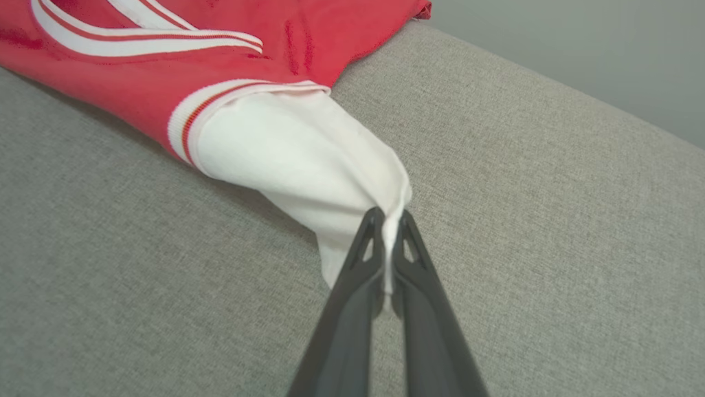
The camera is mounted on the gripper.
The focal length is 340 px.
In the depth comparison of pixel (555,62) and pixel (98,391), the closer one is pixel (98,391).
Pixel (53,198) lies at roughly 18.4 cm from the camera.
Looking through the camera, pixel (150,142) is about 20.1 cm away.
The camera sees pixel (498,172) at a depth of 21.5 cm.
Seen from the camera, pixel (508,112) lies at a depth of 24.5 cm.
The distance between the camera and pixel (60,168) comes out to 19.1 cm.
